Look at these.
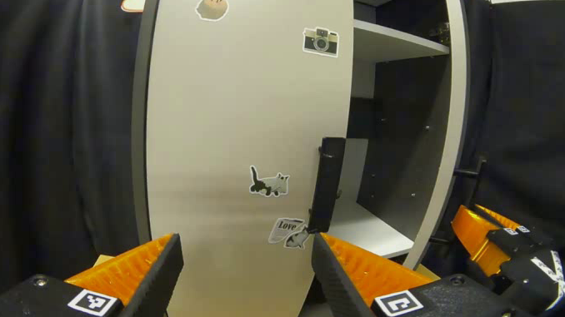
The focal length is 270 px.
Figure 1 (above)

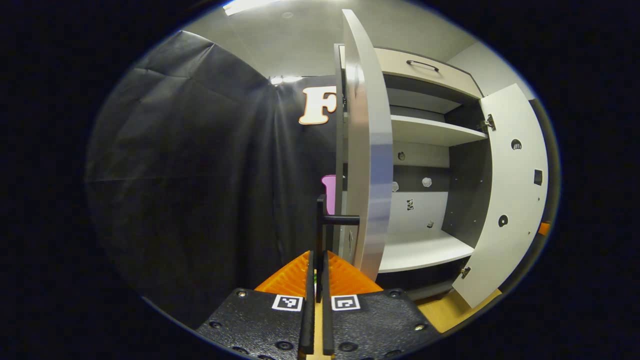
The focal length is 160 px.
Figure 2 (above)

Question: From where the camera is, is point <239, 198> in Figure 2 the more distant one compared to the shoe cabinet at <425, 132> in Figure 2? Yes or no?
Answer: Yes.

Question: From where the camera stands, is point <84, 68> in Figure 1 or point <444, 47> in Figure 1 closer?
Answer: point <444, 47> in Figure 1

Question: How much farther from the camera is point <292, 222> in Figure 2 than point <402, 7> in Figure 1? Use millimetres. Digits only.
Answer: 459

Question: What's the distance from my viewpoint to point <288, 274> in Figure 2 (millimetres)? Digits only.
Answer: 93

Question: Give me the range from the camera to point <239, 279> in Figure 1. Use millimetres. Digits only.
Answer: 365

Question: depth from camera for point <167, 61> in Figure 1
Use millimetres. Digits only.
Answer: 249

